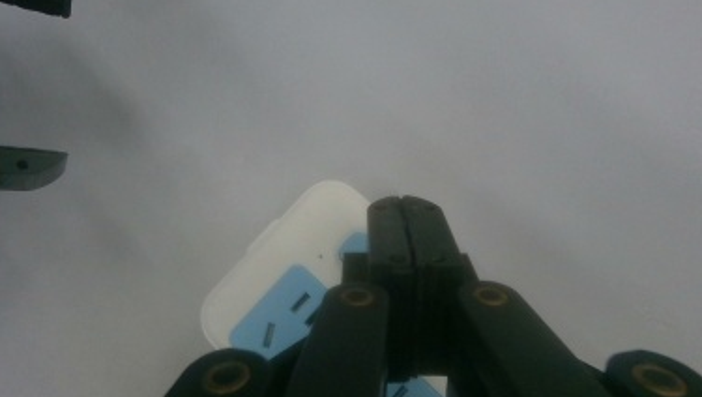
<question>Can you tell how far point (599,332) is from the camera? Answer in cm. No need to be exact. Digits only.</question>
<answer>15</answer>
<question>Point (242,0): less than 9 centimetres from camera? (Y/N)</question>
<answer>N.</answer>
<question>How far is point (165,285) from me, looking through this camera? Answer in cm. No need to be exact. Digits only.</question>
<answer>17</answer>
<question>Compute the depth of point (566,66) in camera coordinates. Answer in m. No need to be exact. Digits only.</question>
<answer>0.18</answer>
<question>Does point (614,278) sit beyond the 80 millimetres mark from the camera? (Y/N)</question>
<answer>Y.</answer>
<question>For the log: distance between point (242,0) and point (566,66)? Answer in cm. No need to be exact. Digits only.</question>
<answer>16</answer>
